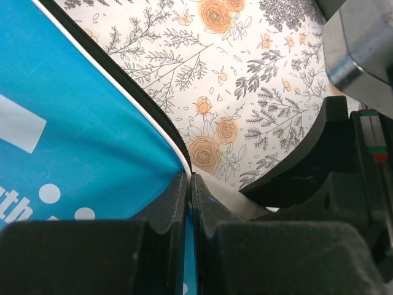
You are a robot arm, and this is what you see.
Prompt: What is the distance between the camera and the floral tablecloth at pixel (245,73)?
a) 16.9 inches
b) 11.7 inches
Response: b

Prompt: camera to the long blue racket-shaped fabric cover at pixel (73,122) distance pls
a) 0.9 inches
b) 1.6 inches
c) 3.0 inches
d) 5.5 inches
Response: d

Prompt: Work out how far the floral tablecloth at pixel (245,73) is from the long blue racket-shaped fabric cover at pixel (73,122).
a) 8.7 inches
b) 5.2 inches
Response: a

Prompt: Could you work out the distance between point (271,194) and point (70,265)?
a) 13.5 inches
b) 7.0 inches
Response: b

